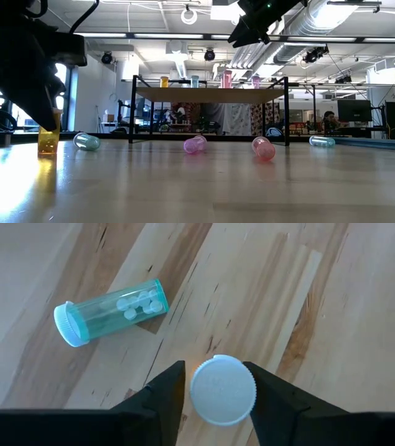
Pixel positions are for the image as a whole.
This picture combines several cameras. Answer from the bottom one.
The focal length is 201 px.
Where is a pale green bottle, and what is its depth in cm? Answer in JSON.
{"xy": [111, 311], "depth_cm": 12.8}
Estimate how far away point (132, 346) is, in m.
0.138
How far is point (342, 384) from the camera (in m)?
0.146
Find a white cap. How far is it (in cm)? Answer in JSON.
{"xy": [222, 390], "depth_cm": 7.6}
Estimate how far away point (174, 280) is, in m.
0.145
